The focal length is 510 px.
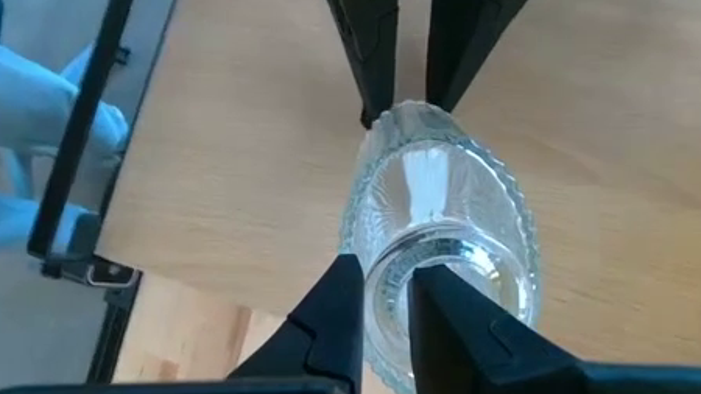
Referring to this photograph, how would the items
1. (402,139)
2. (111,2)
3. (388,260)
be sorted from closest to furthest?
(388,260) < (402,139) < (111,2)

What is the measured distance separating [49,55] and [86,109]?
1559mm

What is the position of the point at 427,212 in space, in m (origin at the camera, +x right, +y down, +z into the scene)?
(0.018, 0.004, 0.123)

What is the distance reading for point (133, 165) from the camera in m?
0.226

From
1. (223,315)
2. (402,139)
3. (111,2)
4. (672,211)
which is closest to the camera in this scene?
(402,139)

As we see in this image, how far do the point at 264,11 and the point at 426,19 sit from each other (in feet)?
0.236

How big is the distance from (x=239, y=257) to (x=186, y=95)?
0.256 feet

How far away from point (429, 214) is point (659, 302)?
10.1 cm

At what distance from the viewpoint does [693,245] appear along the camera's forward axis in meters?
0.170

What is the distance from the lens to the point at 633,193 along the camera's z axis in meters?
0.177

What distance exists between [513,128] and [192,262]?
0.458ft

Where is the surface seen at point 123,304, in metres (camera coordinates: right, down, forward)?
(-0.172, 0.081, 0.378)

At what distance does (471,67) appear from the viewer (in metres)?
0.168

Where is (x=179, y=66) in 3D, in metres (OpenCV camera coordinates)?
(-0.078, -0.060, 0.228)

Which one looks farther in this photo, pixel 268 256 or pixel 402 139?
pixel 268 256

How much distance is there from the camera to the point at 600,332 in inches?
6.77

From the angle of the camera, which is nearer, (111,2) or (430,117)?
(430,117)

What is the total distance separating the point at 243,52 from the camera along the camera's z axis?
22.2 cm

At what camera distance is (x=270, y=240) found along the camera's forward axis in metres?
0.205

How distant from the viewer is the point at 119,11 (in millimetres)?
202

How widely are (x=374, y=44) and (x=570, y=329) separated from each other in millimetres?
116

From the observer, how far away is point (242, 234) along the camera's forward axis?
0.208 m

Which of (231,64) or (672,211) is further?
(231,64)
